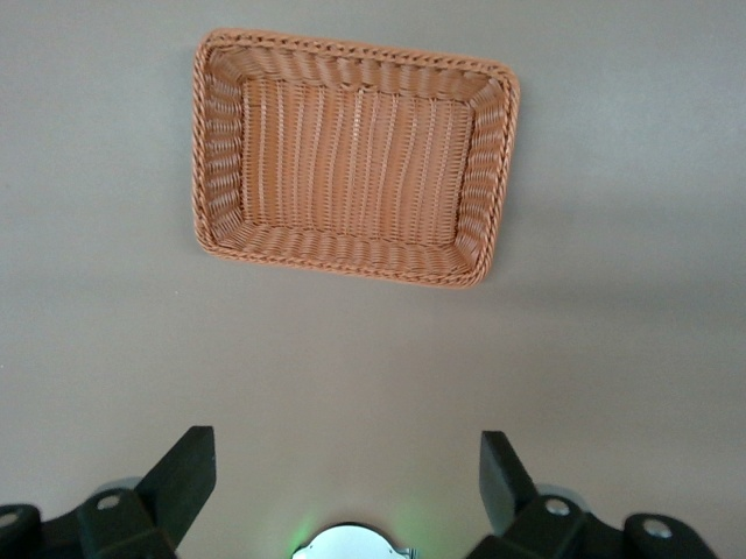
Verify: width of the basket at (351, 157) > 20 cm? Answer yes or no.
Yes.
